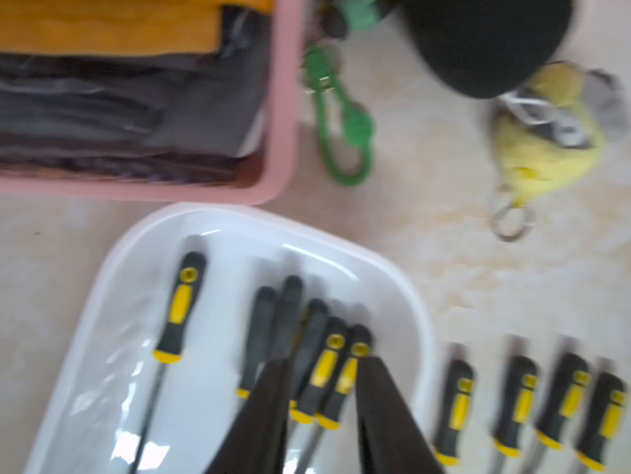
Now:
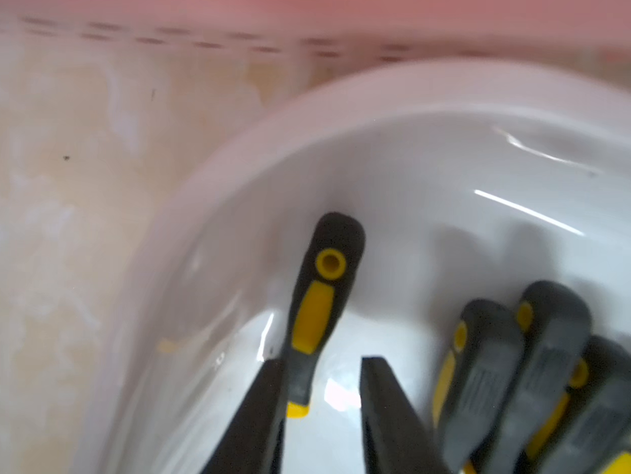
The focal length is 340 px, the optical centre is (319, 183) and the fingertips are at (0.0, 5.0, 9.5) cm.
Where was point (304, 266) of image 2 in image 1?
[175, 278]
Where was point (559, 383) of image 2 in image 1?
[293, 319]
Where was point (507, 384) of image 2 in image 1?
[270, 322]
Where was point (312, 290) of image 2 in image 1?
[179, 289]
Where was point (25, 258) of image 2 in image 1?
out of view
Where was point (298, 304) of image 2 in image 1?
[172, 298]
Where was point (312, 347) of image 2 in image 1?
[181, 320]
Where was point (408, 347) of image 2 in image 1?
[236, 316]
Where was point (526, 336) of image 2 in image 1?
[277, 299]
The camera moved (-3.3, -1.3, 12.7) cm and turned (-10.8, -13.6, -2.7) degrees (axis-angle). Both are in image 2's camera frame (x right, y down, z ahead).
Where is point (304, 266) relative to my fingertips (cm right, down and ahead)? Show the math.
In image 1: (175, 278)
Lens distortion: small, but non-square pixels can throw off triangulation
Depth by eye ≈ 10.1 cm
Right of the camera ≈ -0.4 cm
Down from the camera ≈ 2.3 cm
From the fingertips = (right, down, depth) − fingertips = (-0.4, 2.3, 10.1) − (0.0, 5.0, 9.5) = (-0.4, -2.7, 0.6) cm
Between the fingers? no
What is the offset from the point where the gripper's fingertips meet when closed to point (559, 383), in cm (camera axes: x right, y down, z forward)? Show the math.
In image 1: (293, 319)
Lens distortion: small
Corrected for the turn = (293, 319) rotated by (10.8, 13.6, 2.7) degrees = (369, 250)
Shift in x = 369 − 559 = -190 px
Pixels from centre = 369 − 319 = 50 px
Depth = (focal length × move right − pixels from centre × move ahead) / shift = (340 × (-3.3) − 50 × 12.7) / (-190) = (-1122 − 635) / (-190) = -1757 / (-190) = 9.2 cm
Right of the camera ≈ 6.5 cm
Down from the camera ≈ 5.1 cm
From the fingertips = (right, down, depth) − fingertips = (6.5, 5.1, 9.2) − (0.0, 5.0, 9.5) = (6.5, 0.1, -0.3) cm
Between the fingers? no
